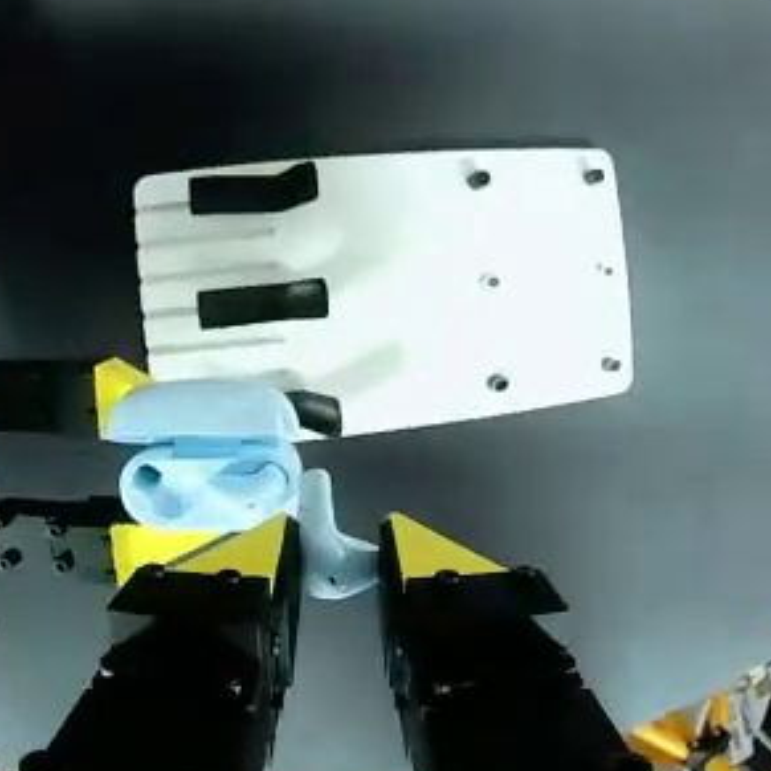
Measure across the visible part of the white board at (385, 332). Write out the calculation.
Actual size: about 15.8 cm
Edge pixels: (376, 158), (391, 430)
Apparent size = sqrt((391 - 376)^2 + (430 - 158)^2) = 272 px
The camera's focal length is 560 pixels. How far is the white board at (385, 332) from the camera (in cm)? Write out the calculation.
Depth = focal length * actual size / apparent size = 560 * 15.8 / 272 = 32.5 cm
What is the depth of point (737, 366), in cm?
36.2
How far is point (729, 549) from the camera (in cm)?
37.0
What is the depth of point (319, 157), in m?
0.318
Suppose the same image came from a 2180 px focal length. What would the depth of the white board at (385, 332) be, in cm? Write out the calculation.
Depth = focal length * actual size / apparent size = 2180 * 15.8 / 272 = 126.6 cm
